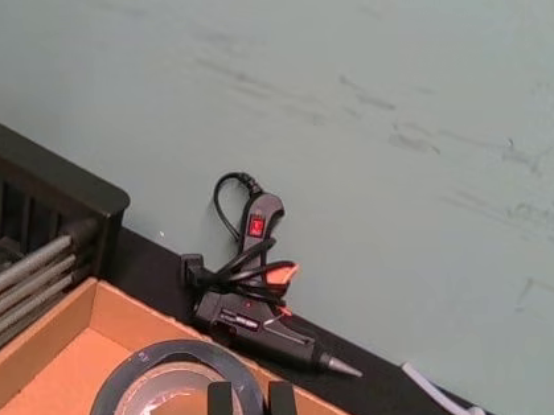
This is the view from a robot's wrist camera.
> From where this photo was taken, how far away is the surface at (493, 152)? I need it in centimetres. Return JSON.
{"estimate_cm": 32.8}
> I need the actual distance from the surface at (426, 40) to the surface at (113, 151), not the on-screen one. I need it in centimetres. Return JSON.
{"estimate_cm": 24.8}
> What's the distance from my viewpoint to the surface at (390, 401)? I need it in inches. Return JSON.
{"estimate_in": 14.7}
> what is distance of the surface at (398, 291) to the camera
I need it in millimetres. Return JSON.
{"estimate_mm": 381}
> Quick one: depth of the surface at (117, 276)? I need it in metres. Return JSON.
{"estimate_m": 0.387}
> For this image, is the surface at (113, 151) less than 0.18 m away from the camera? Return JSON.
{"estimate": false}
